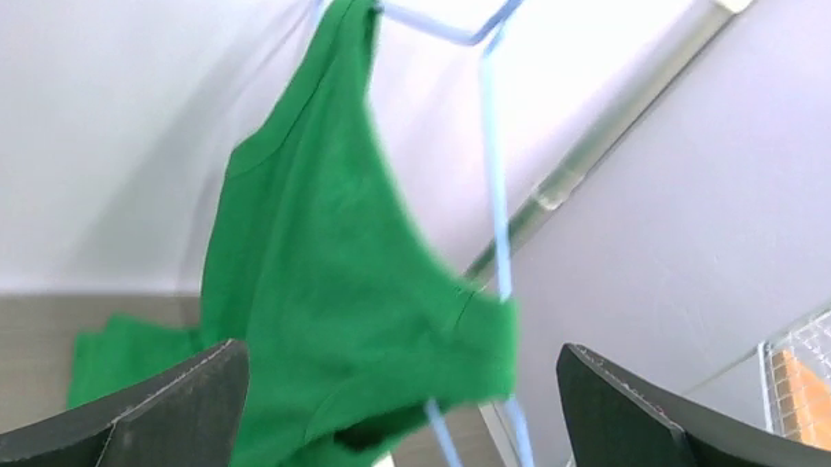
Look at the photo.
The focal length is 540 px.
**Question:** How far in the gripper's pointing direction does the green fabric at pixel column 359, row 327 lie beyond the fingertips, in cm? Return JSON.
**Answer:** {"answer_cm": 8}

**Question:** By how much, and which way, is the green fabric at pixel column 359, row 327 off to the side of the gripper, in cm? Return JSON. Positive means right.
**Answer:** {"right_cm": -2}

